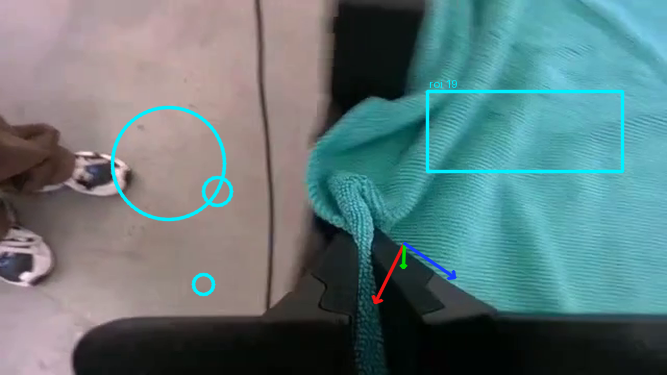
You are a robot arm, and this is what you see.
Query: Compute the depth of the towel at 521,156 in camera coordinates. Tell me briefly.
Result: 135 mm or so.
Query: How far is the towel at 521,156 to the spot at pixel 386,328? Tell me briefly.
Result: Roughly 98 mm.
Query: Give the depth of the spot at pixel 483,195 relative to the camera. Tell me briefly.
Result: I'd say 125 mm.
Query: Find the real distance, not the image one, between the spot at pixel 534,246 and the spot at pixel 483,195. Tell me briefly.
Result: Estimated: 26 mm.
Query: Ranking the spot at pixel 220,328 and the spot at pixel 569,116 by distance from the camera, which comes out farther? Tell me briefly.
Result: Farther: the spot at pixel 569,116
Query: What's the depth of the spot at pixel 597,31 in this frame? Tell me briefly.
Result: Its depth is about 153 mm.
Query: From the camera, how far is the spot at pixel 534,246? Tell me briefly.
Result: About 123 mm from the camera.
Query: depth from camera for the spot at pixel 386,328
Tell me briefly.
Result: Roughly 77 mm.
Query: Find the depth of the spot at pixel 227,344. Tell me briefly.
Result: 34 mm from the camera.
